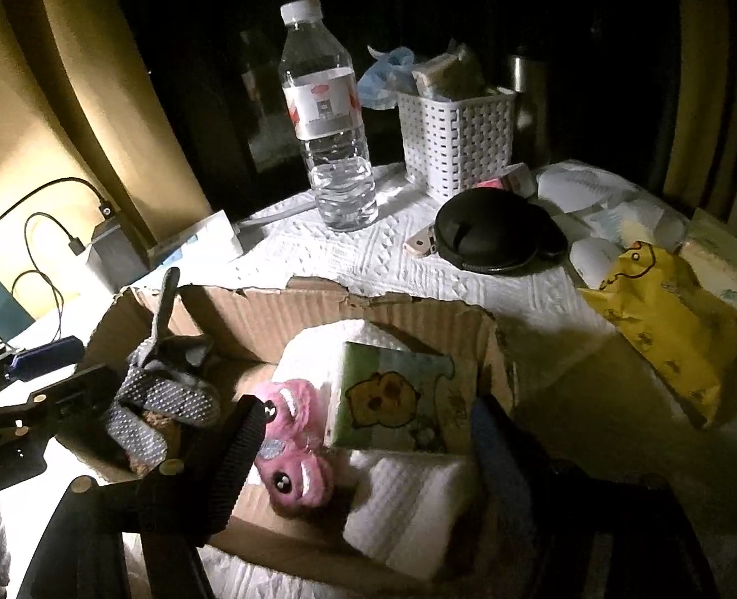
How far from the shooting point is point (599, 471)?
14.8 cm

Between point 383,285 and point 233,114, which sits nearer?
point 383,285

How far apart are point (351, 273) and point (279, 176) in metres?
0.234

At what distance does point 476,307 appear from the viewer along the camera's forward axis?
6.25 inches

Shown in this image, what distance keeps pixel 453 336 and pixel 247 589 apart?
0.184m

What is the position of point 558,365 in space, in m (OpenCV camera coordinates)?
(0.127, 0.043, 0.202)

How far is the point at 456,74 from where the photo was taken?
0.262 meters

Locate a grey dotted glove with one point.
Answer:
(161, 405)

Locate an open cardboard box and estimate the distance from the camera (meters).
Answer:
(283, 321), 0.198 meters

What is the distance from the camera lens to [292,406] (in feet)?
0.513

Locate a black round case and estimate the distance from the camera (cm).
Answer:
(488,232), 24.4 cm

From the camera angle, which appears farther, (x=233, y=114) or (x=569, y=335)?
(x=233, y=114)

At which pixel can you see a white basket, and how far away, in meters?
(455, 132), 0.283 meters

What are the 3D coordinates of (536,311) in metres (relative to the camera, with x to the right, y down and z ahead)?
(0.126, 0.009, 0.235)

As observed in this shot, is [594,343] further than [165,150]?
No

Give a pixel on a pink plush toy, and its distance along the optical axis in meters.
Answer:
[289, 444], 0.150 meters

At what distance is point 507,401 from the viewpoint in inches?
4.98

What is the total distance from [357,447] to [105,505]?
3.90 inches

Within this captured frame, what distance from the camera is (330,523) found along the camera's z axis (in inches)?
6.12

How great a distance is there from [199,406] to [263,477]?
0.075 m

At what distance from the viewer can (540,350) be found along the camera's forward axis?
21.3 centimetres

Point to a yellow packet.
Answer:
(672, 327)

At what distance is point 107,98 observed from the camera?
192mm
